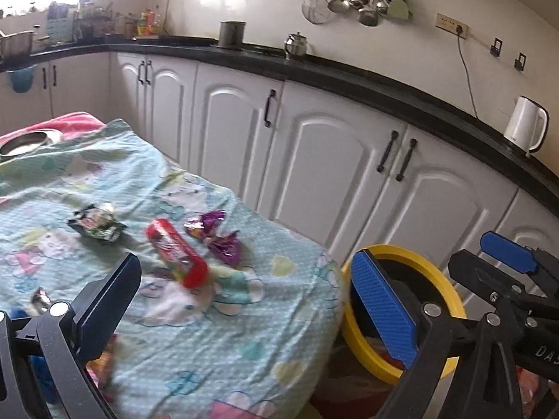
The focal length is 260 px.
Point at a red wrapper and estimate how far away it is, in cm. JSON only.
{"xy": [178, 251], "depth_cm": 24.9}
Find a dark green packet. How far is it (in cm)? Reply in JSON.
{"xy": [96, 222], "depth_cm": 27.7}
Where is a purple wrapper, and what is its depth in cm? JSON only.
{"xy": [216, 241], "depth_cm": 29.9}
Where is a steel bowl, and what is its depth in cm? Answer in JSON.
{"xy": [23, 141], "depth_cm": 42.8}
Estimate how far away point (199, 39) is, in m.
1.229
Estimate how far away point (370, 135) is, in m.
0.638
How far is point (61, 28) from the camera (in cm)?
127.1
